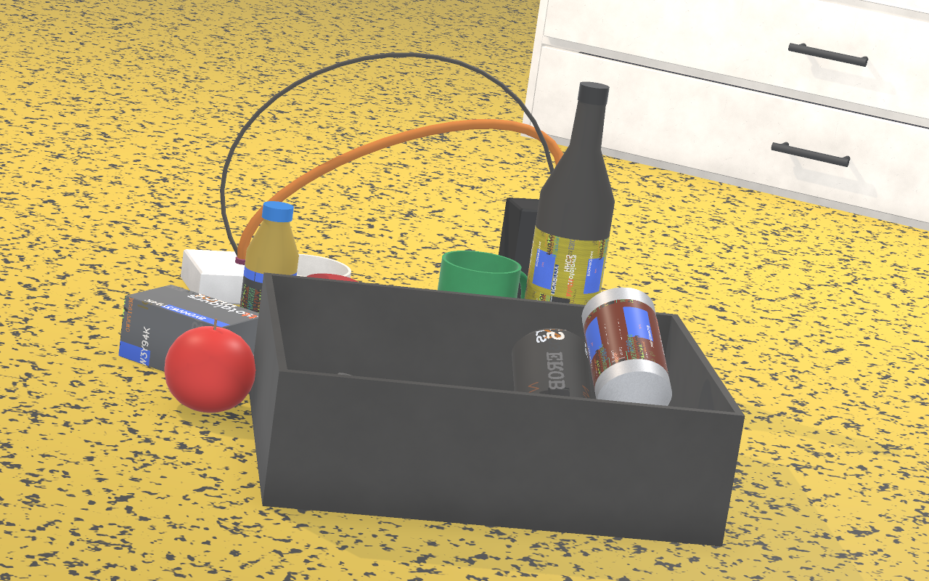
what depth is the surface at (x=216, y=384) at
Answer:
2.41 m.
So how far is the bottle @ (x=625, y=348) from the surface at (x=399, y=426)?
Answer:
0.23 m.
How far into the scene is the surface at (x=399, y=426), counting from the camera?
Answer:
2.23 m.
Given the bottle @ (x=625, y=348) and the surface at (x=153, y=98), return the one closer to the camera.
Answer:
The bottle @ (x=625, y=348).
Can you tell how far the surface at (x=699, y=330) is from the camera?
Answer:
2.95 m.
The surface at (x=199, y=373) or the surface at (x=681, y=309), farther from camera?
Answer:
The surface at (x=681, y=309).
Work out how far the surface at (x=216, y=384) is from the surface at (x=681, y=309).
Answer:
0.78 m.
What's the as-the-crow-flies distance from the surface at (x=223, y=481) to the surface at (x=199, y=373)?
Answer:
0.16 m.
